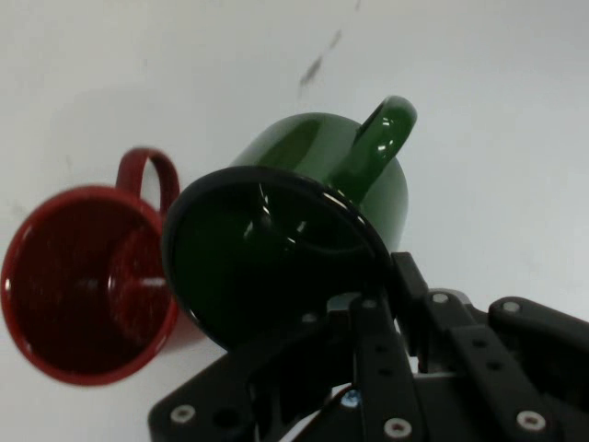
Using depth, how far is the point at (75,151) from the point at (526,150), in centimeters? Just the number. 28.8
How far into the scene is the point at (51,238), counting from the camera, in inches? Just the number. 11.6
